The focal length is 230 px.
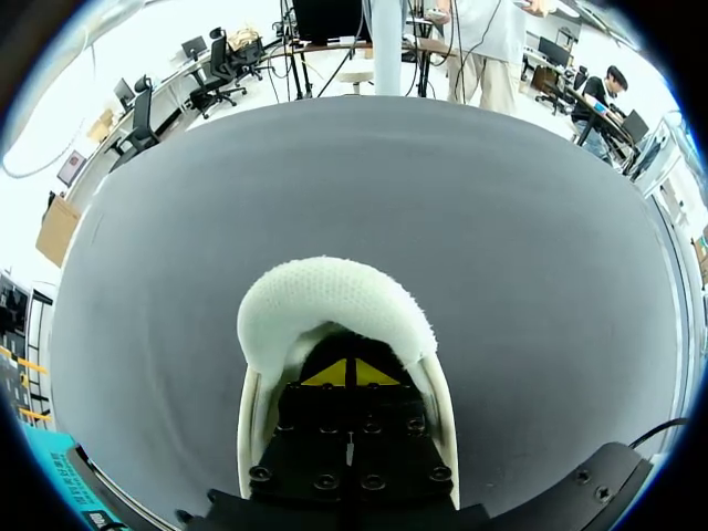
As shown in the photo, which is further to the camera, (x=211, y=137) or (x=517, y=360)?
(x=211, y=137)

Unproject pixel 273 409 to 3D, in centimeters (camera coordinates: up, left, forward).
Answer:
(-5.3, 3.0, 7.4)

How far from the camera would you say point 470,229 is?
17.8 centimetres

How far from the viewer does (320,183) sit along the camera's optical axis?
0.210 meters

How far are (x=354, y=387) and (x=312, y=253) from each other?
0.119 metres

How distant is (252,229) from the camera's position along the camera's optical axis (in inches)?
7.66

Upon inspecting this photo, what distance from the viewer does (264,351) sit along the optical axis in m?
0.071

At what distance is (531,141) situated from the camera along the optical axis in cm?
23.8

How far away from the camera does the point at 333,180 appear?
21.0cm

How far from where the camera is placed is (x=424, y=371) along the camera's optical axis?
6.3cm

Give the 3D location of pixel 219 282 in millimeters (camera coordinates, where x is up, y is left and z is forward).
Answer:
(-10, 112, 176)

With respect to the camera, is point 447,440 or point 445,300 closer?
point 447,440

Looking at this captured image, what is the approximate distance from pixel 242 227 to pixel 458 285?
0.190 m

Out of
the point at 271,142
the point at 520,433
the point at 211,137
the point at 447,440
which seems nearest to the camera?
the point at 447,440

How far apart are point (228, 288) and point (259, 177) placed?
12.5 cm

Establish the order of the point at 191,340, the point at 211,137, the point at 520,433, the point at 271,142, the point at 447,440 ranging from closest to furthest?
the point at 447,440 → the point at 520,433 → the point at 191,340 → the point at 271,142 → the point at 211,137

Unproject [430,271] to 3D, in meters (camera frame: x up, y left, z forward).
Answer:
(0.000, -0.058, 0.166)

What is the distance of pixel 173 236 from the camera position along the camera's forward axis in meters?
0.205

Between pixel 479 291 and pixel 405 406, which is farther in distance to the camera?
pixel 479 291

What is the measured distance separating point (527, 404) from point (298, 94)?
4.259 ft

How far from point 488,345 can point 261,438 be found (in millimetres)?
151

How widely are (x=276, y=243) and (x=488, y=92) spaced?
124.4cm

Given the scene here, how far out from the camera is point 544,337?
13.5cm
